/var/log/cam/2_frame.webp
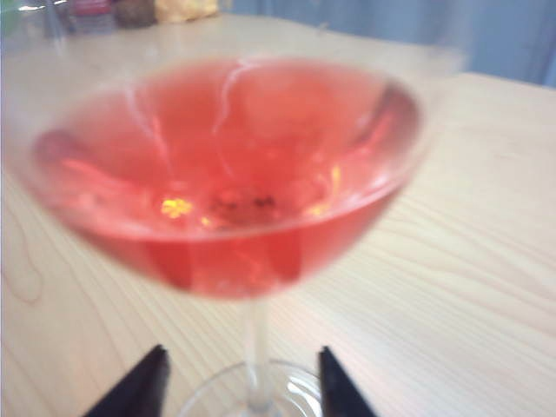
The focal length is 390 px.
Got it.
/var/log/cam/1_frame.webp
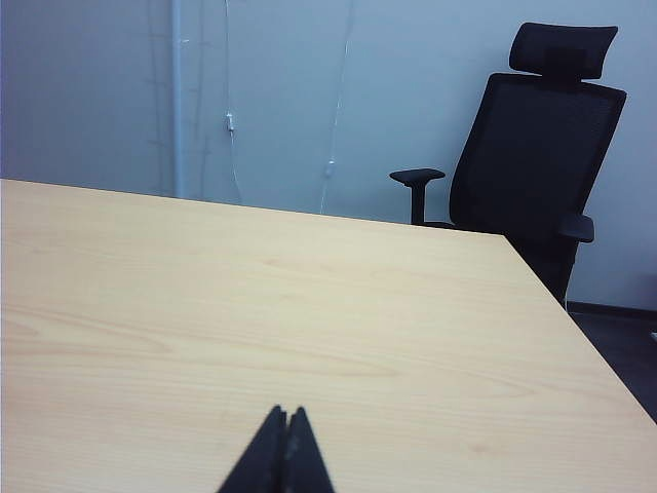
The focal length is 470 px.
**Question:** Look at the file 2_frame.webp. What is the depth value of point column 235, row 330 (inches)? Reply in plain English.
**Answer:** The camera is 7.8 in from point column 235, row 330.

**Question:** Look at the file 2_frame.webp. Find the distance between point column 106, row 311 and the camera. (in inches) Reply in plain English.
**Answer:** Roughly 8.2 in.

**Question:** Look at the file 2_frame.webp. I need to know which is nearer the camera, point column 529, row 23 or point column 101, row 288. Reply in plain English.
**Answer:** Point column 101, row 288 is nearer.

